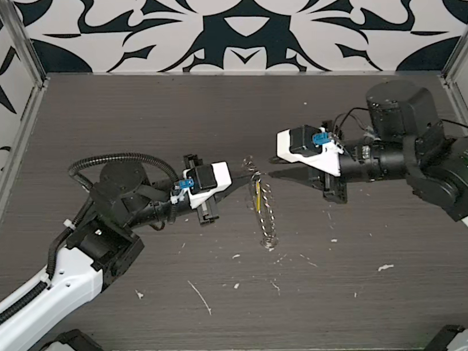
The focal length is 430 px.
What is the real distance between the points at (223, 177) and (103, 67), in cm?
82.3
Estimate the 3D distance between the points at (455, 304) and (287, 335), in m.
0.335
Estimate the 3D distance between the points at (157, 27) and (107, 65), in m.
0.214
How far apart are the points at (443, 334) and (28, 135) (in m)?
1.016
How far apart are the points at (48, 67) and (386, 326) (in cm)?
107.5
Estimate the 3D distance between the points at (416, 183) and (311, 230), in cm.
48.5
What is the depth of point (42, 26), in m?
1.134
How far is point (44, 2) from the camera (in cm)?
108.4
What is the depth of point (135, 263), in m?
0.595
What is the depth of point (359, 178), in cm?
54.4
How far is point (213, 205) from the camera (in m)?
0.598
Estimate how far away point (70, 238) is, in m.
0.561
